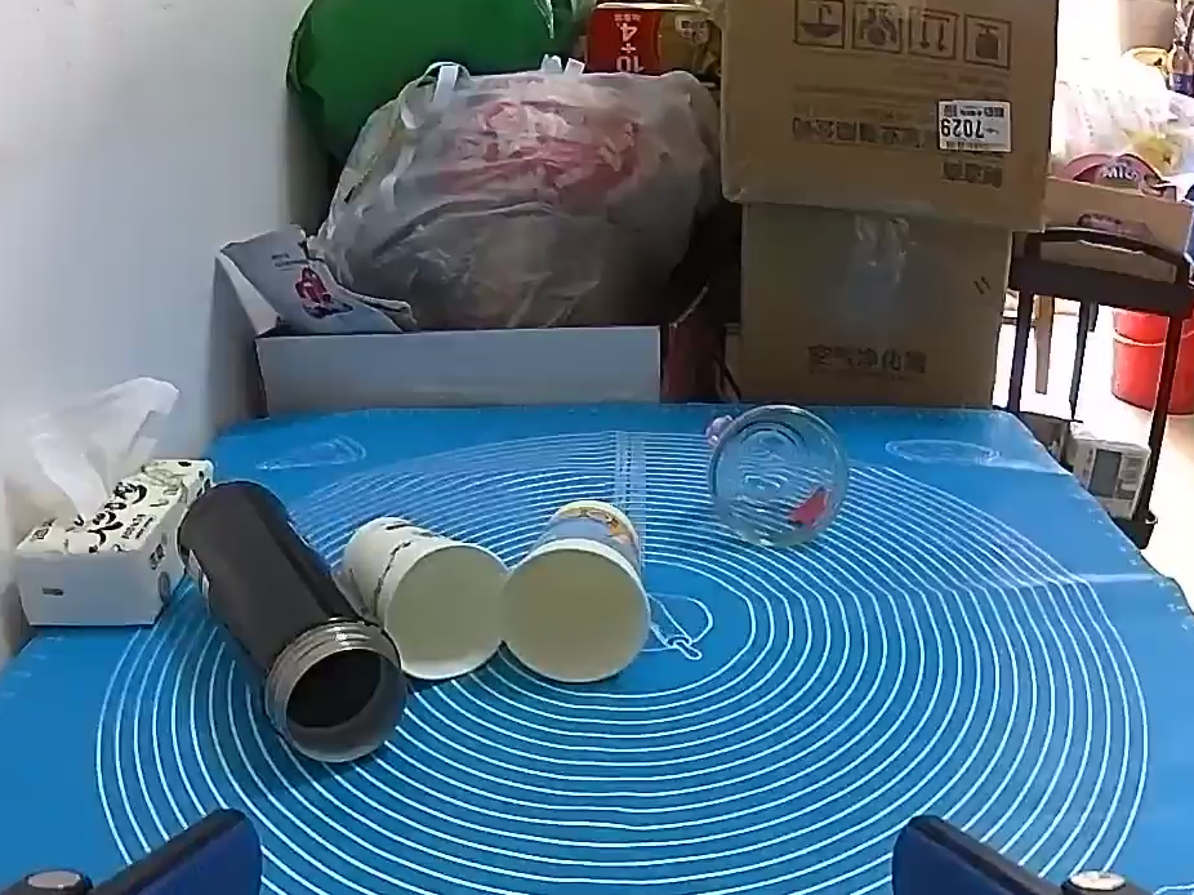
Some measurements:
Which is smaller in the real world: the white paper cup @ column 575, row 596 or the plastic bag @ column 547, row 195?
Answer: white paper cup
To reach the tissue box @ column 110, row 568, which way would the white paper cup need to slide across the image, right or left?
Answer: left
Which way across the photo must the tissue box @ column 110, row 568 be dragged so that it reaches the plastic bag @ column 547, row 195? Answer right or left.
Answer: right
